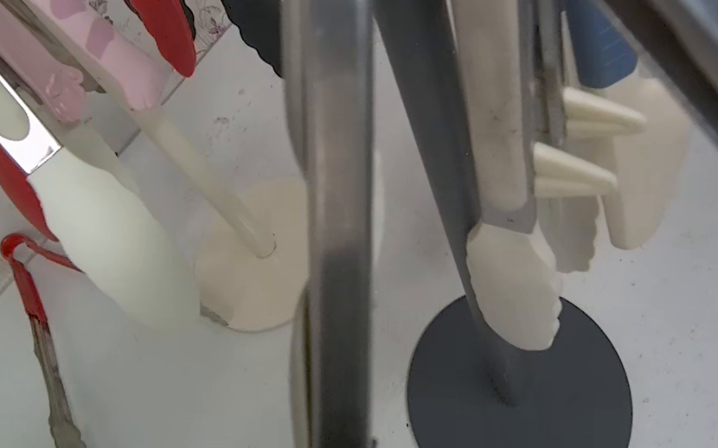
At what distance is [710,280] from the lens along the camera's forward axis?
1.304 ft

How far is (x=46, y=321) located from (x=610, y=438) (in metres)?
0.479

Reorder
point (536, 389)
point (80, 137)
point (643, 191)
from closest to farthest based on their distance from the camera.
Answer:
point (643, 191)
point (80, 137)
point (536, 389)

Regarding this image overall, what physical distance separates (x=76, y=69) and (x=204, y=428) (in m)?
0.289

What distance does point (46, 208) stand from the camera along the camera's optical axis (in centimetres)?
22.5

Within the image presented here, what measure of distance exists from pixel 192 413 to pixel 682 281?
0.364 meters

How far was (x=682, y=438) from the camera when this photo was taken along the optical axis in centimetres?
36.3

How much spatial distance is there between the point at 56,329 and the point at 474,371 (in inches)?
15.15

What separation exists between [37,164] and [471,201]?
164 millimetres

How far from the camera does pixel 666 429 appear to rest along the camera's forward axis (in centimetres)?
36.8

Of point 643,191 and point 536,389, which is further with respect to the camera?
point 536,389

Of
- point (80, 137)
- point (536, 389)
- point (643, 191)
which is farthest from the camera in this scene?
point (536, 389)

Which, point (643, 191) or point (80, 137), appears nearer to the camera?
point (643, 191)

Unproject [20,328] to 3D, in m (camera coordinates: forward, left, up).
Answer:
(0.563, 0.328, -0.091)

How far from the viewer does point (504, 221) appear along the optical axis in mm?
188

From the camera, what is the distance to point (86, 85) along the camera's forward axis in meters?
0.278

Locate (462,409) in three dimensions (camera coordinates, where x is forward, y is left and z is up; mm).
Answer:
(404, -67, -112)

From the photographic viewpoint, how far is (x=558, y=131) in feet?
0.566

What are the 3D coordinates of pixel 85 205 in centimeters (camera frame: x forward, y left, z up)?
(23.0, 11.0, 0.8)

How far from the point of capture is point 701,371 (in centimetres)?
37.5

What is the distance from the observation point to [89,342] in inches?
20.84

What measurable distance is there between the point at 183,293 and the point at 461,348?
229mm
